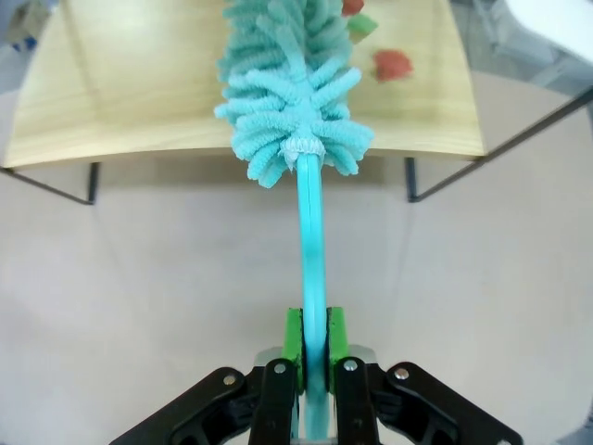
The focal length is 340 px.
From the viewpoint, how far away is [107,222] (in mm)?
365

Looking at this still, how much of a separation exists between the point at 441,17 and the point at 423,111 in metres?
0.109

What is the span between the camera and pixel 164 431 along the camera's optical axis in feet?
0.251

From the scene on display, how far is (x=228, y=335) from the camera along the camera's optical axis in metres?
0.357

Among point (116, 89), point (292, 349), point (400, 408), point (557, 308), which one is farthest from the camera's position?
point (557, 308)

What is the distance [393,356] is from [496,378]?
0.539ft

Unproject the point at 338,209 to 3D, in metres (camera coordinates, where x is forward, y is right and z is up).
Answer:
(0.376, 0.050, 0.024)

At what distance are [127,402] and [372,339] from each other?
12.27 inches

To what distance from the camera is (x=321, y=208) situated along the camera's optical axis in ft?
0.426

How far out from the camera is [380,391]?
9.4 cm

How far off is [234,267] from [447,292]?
25.4 centimetres

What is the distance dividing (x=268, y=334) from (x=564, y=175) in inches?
19.52

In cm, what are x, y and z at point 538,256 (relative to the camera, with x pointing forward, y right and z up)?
(38.0, 34.3, -3.6)

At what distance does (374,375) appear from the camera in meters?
0.100

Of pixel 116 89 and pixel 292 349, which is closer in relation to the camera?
pixel 292 349

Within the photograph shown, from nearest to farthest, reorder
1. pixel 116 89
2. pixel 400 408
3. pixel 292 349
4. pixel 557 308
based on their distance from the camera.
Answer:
pixel 400 408
pixel 292 349
pixel 116 89
pixel 557 308

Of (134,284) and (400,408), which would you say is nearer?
(400,408)

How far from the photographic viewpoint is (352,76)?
0.129 m

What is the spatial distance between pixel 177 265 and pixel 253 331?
11.4cm

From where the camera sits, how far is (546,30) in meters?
0.432

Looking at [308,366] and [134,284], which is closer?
[308,366]

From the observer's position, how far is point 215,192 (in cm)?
37.4

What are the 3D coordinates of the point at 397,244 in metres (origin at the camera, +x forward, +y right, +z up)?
(0.374, 0.120, -0.016)
